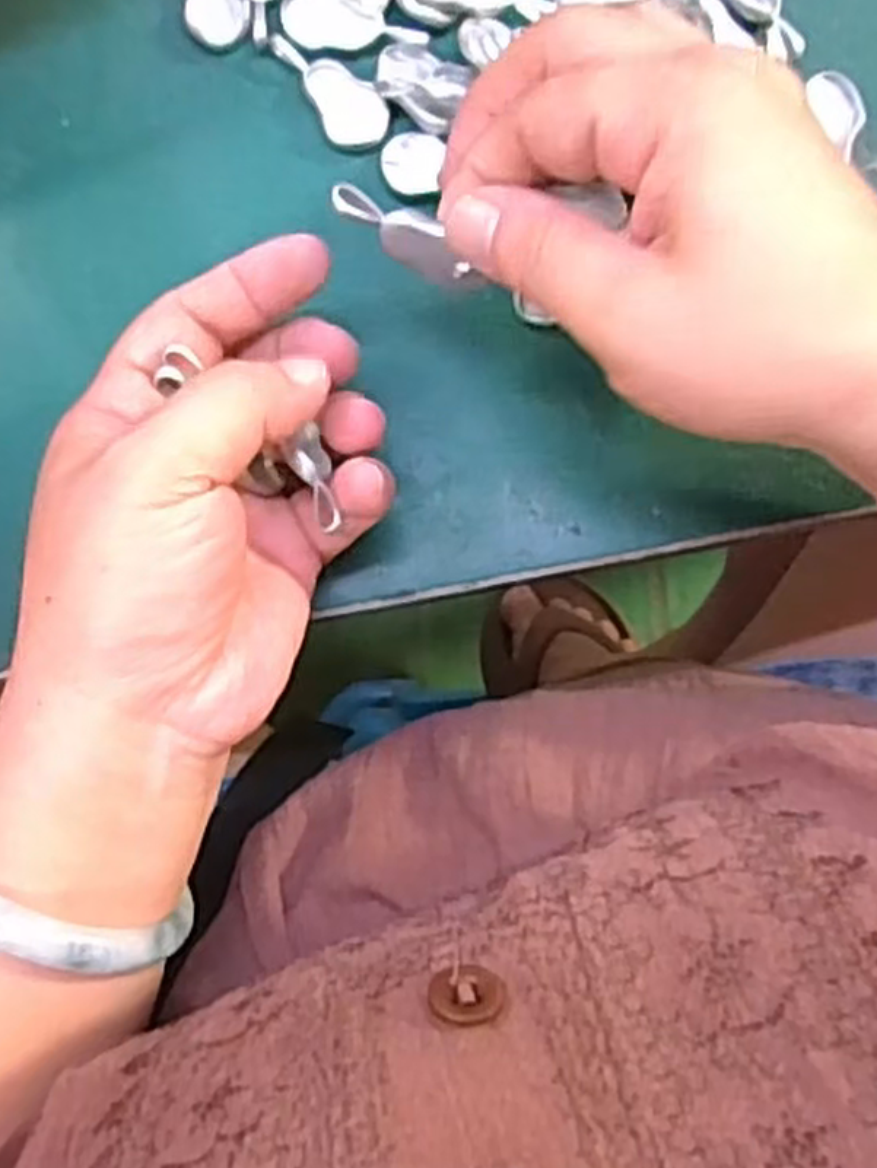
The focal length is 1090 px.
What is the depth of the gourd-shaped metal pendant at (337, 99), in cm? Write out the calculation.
Opposite edges: (277, 33), (350, 151)
Actual size ≈ 3.9 cm
Size in pixels = √((350 − 277)² + (151 − 33)²) = 139 px
Distance from the camera = focal length × actual size / size in pixels = 1090 × 3.9 / 139 = 30.6 cm
